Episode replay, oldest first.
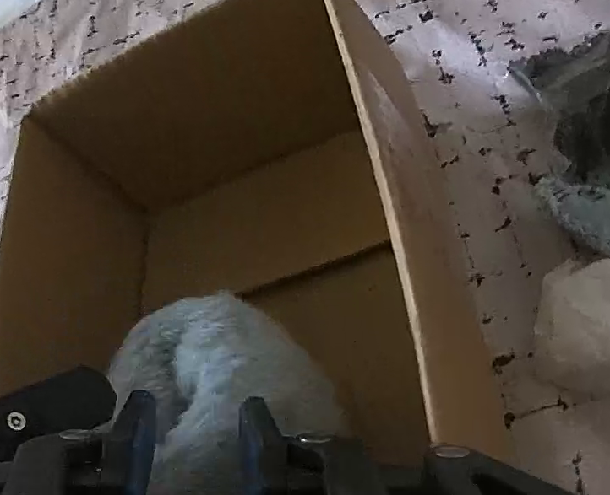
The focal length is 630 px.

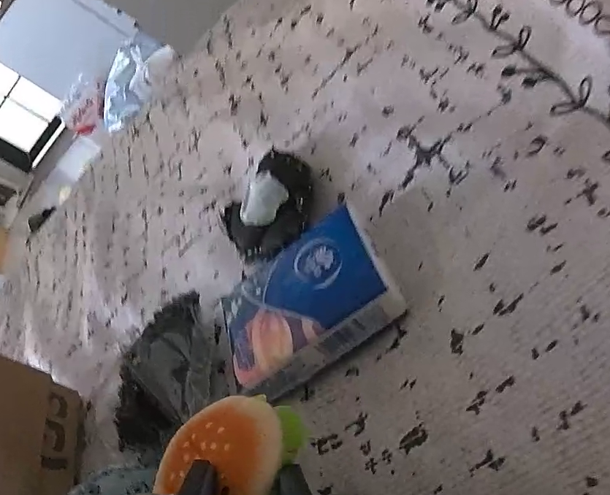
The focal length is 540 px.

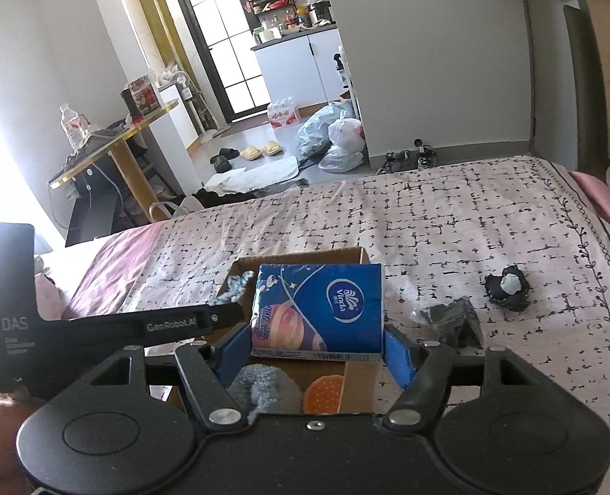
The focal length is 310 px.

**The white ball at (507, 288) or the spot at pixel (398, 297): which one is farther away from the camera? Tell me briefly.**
Probably the spot at pixel (398, 297).

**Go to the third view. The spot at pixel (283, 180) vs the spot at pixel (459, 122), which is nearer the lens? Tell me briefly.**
The spot at pixel (459, 122) is closer to the camera.

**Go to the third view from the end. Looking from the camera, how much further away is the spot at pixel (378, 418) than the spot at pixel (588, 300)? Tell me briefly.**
3.4 cm more distance.

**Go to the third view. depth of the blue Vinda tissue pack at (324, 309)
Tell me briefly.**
It's roughly 13.6 cm from the lens.

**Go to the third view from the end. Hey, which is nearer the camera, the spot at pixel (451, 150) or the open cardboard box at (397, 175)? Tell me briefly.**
The closer one is the open cardboard box at (397, 175).

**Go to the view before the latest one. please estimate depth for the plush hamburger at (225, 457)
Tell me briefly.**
The camera is 12.8 cm from the plush hamburger at (225, 457).

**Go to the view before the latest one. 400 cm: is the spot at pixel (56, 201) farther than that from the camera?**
no

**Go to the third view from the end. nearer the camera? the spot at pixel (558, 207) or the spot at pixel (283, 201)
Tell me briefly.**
Closer: the spot at pixel (558, 207)

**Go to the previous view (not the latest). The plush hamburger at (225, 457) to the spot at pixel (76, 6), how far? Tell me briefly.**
About 264.3 cm.

